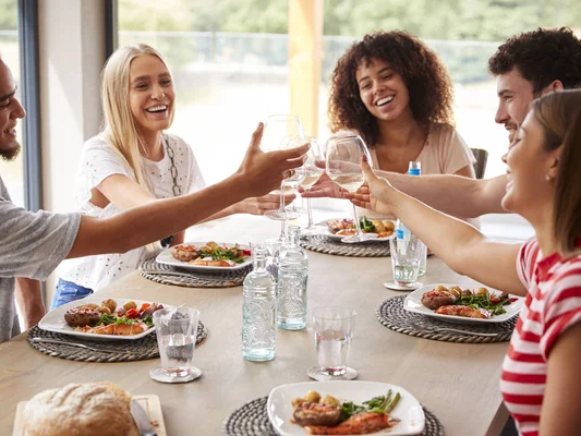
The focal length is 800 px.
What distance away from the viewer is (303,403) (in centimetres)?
138

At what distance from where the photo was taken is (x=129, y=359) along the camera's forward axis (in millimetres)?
1692

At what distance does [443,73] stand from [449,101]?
0.13m

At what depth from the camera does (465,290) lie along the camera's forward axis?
2145mm

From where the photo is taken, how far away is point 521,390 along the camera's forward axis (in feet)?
4.21

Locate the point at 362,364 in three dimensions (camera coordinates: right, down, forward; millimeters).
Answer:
(155, 316, 1713)

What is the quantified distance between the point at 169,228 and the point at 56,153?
102 inches

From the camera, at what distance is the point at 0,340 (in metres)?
2.26

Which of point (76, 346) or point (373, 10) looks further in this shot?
point (373, 10)

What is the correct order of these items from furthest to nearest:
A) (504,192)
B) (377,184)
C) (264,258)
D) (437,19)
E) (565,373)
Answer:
(437,19) → (504,192) → (377,184) → (264,258) → (565,373)

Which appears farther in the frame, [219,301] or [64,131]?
[64,131]

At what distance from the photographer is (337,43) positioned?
14.0 feet

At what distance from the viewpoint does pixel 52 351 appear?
5.68ft

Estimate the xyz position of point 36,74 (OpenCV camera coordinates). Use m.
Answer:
(-1.38, -0.78, 4.33)

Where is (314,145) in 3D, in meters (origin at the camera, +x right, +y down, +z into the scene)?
(0.06, -0.18, 2.01)

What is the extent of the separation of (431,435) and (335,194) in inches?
54.6

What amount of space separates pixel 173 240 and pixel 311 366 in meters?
1.58

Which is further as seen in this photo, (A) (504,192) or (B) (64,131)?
(B) (64,131)

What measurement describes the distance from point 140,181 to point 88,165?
0.64 feet

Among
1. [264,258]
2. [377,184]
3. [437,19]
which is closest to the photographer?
[264,258]

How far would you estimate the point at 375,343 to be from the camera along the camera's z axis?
6.06 ft

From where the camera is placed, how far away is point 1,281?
2.23 metres

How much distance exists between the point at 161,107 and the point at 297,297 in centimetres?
138
